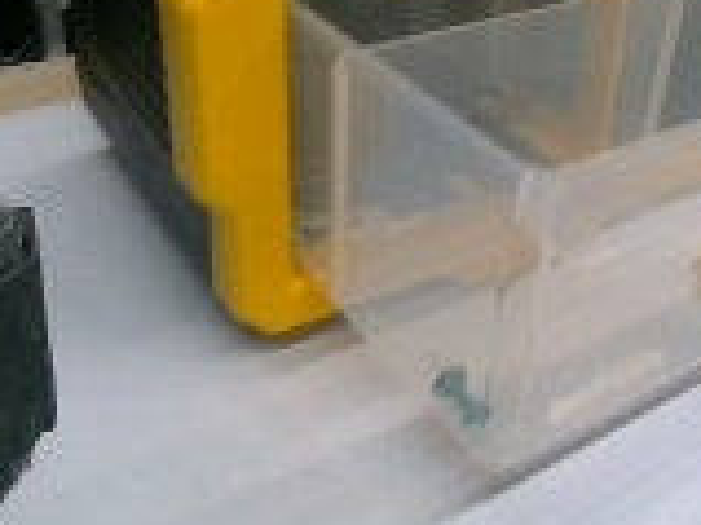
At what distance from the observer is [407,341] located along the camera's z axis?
0.765 ft

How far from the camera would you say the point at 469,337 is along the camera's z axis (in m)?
0.210

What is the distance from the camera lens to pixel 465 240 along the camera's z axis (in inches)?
7.71

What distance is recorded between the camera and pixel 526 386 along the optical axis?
0.672ft

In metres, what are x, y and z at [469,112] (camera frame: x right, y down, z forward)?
(0.031, -0.039, 0.247)

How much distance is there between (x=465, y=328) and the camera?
0.687ft

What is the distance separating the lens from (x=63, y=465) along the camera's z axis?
253 millimetres

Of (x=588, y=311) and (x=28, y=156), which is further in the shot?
(x=28, y=156)

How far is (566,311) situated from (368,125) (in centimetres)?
5.9

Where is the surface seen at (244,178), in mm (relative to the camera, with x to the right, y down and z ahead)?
(-26, -22, 244)

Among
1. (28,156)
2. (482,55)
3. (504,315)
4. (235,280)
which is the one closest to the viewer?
(504,315)

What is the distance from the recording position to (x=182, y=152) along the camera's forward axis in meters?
0.245

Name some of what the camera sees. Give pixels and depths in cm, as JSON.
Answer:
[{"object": "drawer", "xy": [601, 200], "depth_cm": 17.2}]

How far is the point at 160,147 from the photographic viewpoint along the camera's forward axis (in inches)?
11.30

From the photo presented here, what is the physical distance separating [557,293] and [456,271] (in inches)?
0.92

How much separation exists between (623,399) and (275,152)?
0.107m

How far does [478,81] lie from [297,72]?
0.155ft

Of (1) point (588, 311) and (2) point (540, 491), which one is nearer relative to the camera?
(1) point (588, 311)
